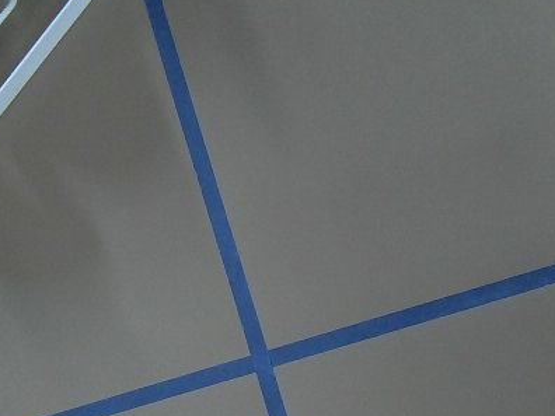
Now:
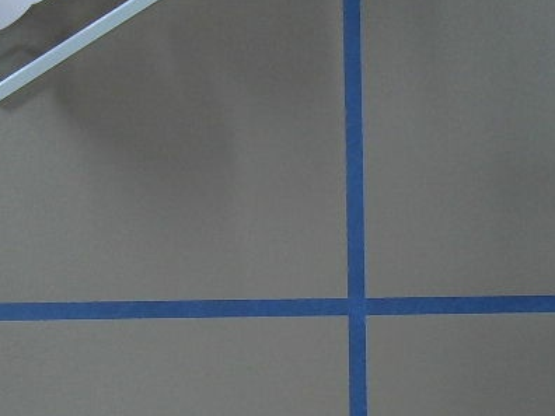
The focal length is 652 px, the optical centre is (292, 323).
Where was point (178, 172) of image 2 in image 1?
[58, 281]
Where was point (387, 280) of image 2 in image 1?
[284, 326]
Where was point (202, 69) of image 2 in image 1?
[52, 176]
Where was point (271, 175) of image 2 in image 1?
[144, 257]
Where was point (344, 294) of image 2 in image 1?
[246, 353]
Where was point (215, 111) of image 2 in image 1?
[75, 212]
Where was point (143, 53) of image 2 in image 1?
out of view
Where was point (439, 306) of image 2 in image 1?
[343, 337]
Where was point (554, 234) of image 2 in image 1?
[440, 231]
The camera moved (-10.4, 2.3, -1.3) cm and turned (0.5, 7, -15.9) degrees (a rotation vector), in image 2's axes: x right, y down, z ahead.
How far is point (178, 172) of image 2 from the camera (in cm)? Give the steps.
In image 1: (58, 281)
Lens distortion: small
Corrected for the turn = (58, 281) rotated by (-0.5, -7, 15.9) degrees = (-14, 208)
Disparity in x = -14 − 178 = -192 px
Pixels from centre = -14 − 292 = -306 px
Depth = (focal length × move right − pixels from centre × move ahead) / disparity = (652 × (-10.4) − (-306) × (-1.3)) / (-192) = (-6780.8 − 397.8) / (-192) = -7178.6 / (-192) = 37.4 cm
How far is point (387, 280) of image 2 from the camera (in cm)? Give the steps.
In image 1: (284, 326)
Lens distortion: small
Corrected for the turn = (284, 326) rotated by (-0.5, -7, 15.9) degrees = (204, 318)
Disparity in x = 204 − 387 = -183 px
Pixels from centre = 204 − 292 = -88 px
Depth = (focal length × move right − pixels from centre × move ahead) / disparity = (652 × (-10.4) − (-88) × (-1.3)) / (-183) = (-6780.8 − 114.4) / (-183) = -6895.2 / (-183) = 37.7 cm
